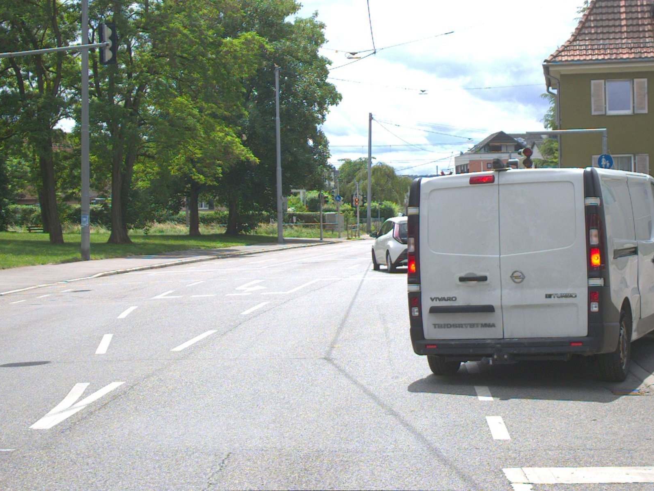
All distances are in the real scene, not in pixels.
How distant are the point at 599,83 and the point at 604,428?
42.7 m

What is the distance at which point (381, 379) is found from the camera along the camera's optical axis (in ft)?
43.4

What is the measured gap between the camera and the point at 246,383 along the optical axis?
1302 cm

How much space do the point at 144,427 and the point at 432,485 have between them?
2738 millimetres

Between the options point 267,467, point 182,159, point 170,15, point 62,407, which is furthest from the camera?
point 182,159

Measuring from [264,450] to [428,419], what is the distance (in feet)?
5.38

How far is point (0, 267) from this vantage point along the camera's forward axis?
41614mm

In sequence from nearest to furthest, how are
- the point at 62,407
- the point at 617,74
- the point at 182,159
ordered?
the point at 62,407 < the point at 617,74 < the point at 182,159

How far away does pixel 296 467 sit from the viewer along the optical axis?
8832mm

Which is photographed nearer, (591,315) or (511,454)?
(511,454)

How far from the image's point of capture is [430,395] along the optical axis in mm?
11917

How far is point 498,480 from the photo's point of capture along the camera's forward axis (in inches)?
323

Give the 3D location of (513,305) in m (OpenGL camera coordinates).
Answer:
(1.62, -0.51, -12.16)

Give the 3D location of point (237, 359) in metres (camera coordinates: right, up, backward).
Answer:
(-0.96, -1.22, -15.04)

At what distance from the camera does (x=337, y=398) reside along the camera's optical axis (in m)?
11.8

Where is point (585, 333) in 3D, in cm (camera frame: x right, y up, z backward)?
(222, -75, -1200)

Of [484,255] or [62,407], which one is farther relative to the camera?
[484,255]

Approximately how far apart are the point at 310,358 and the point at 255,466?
6187mm

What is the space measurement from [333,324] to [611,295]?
26.7ft

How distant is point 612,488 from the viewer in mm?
7962

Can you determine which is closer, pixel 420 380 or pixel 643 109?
pixel 420 380

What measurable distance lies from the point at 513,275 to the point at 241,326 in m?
7.90

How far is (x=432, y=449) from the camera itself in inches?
364
